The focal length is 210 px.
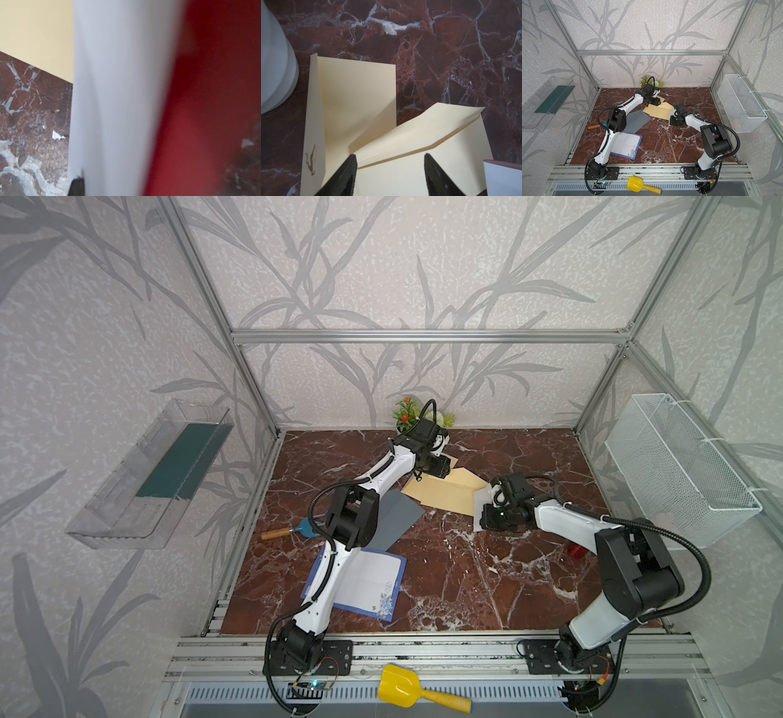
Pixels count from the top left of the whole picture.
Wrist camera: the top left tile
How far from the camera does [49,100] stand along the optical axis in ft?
0.42

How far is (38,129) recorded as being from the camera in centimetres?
13.2

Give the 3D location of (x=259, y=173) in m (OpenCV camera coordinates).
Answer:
(0.055, 0.030, 0.116)

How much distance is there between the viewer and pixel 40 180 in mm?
140

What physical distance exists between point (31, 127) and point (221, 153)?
108 mm

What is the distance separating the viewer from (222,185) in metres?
0.12

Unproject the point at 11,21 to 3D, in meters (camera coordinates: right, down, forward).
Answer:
(-0.077, -0.046, 0.120)

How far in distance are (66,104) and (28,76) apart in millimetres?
31

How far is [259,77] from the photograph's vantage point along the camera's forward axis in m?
0.11

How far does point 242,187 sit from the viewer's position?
0.389 feet

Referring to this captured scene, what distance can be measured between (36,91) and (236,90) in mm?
108

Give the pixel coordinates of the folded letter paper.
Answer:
[120, 40]

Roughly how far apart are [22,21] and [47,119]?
61 millimetres

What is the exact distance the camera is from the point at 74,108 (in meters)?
0.12

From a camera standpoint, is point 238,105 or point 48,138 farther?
point 48,138

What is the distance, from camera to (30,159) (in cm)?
13.8
